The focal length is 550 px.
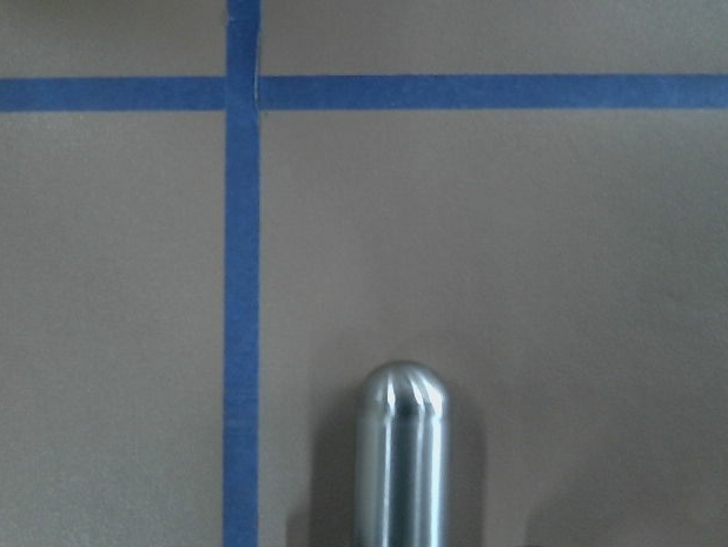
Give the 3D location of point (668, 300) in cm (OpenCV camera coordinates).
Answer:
(8.4, 0.7, 15.0)

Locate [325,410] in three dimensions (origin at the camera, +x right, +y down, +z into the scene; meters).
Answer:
(-0.011, 0.038, 0.151)

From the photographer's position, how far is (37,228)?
0.15 metres

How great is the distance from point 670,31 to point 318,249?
0.12 metres

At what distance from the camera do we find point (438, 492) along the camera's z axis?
139 millimetres

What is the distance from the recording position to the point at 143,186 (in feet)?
0.51

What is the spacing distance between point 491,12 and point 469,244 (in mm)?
65

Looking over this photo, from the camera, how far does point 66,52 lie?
0.511ft

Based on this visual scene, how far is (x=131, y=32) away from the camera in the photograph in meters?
0.16

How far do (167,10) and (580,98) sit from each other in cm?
11.9

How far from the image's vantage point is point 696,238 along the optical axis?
0.15 meters

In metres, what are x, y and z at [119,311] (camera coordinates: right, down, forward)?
(-0.068, 0.011, 0.153)

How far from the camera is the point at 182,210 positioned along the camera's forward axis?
0.505ft

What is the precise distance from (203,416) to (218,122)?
0.271 feet

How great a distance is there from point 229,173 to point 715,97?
0.14 metres

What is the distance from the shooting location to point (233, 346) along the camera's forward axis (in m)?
0.15

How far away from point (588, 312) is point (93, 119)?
0.15m

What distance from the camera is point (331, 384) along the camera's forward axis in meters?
0.15
